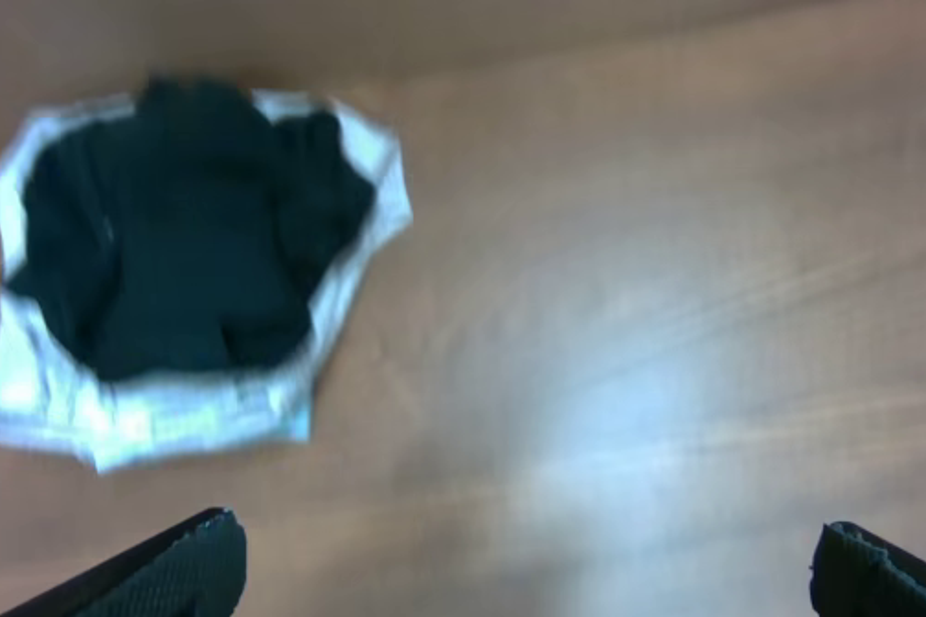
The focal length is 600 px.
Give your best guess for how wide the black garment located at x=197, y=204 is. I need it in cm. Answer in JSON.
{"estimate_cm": 19.5}
